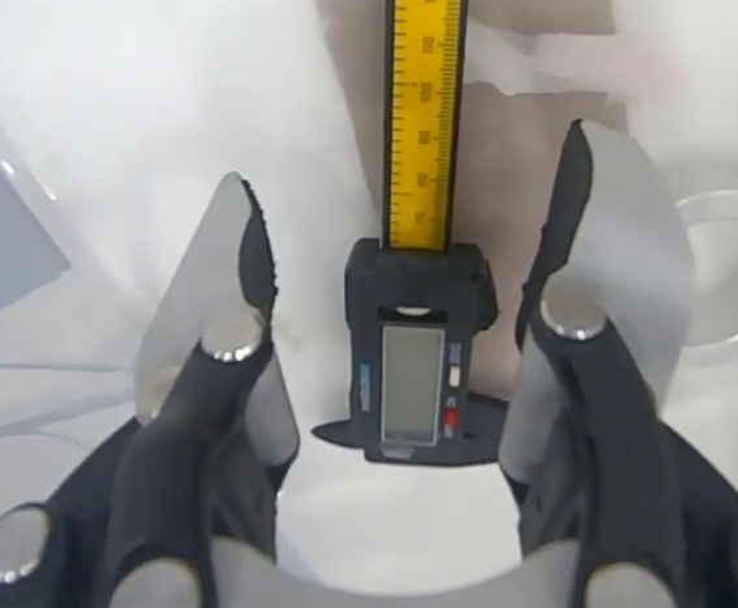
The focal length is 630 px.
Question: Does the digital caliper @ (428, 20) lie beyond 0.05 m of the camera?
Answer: yes

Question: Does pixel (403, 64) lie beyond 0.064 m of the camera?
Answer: yes

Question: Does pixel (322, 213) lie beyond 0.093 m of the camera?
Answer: yes

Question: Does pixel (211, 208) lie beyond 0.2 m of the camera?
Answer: no

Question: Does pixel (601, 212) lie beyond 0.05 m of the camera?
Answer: yes

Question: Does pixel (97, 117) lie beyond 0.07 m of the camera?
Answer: yes

